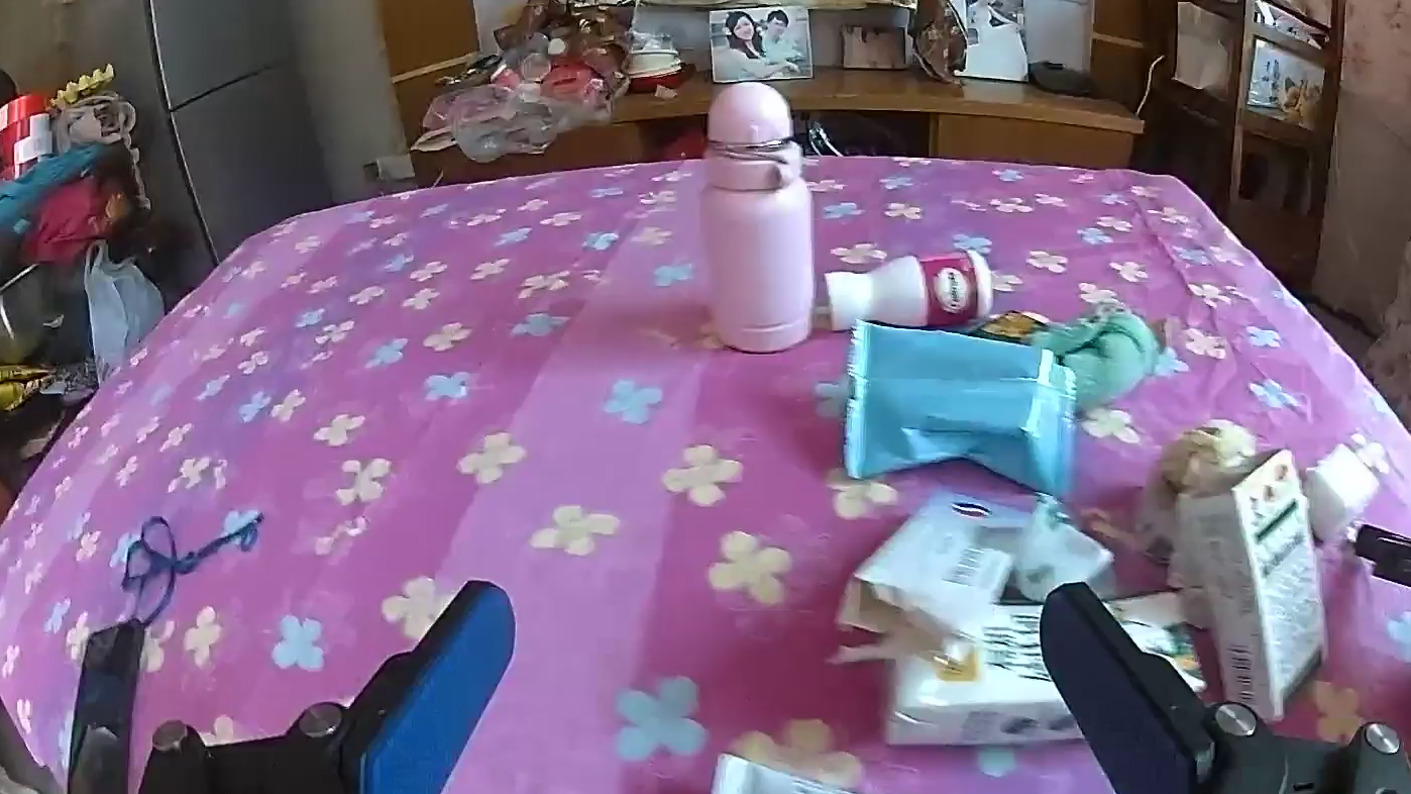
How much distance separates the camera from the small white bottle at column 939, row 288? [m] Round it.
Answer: 0.39 m
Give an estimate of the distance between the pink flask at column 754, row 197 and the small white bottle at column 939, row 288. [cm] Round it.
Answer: 14 cm
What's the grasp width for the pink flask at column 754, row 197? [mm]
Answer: 66 mm
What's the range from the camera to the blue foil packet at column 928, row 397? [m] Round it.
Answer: 0.32 m
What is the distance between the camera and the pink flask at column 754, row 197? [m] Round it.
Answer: 0.34 m
